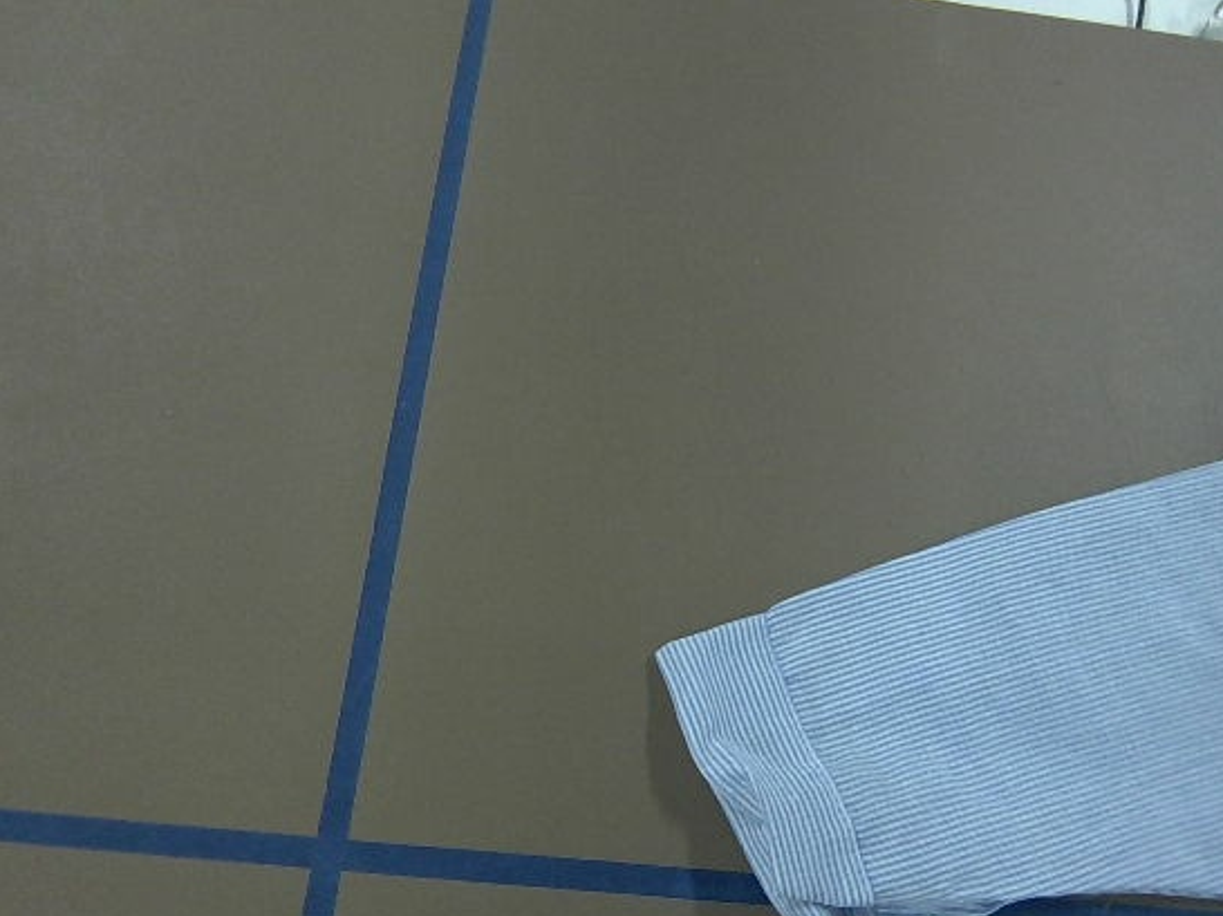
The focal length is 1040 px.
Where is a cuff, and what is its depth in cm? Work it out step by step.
Position in the image: (767, 778)
Endpoints: (722, 809), (820, 767)
Size in pixels = √((820 − 722)² + (809 − 767)²) = 107 px
Actual size ≈ 3.8 cm
Distance from the camera = focal length × actual size / size in pixels = 1040 × 3.8 / 107 = 36.9 cm
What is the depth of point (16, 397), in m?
0.387
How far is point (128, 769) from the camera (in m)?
0.349
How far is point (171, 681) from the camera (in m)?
0.360
